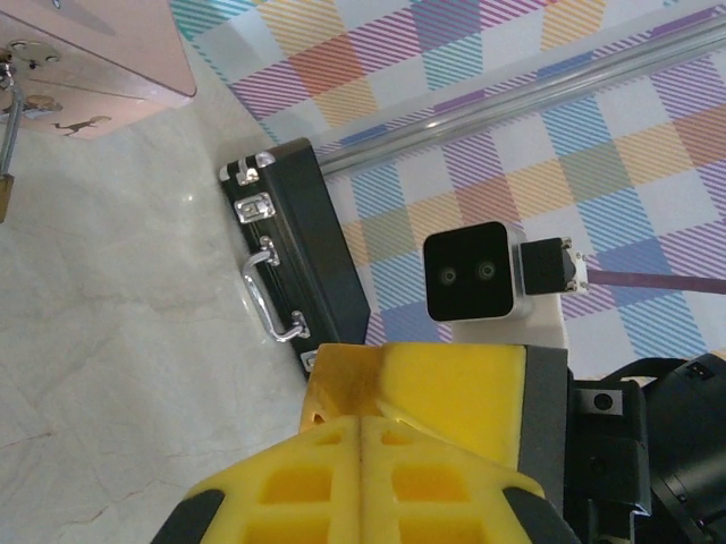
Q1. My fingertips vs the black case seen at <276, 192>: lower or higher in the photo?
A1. lower

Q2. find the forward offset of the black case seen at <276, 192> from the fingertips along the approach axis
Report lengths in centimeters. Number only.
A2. 39.5

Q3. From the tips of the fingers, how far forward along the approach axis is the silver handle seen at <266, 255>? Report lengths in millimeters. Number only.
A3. 375

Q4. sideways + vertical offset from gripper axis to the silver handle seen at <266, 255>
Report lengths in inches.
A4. 3.9 to the left, 4.8 down

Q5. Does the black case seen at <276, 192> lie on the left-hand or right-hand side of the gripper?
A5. left

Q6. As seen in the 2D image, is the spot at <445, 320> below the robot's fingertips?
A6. no

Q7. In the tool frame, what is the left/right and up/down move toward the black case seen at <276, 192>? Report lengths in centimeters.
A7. 8.5 to the left, 5.7 down

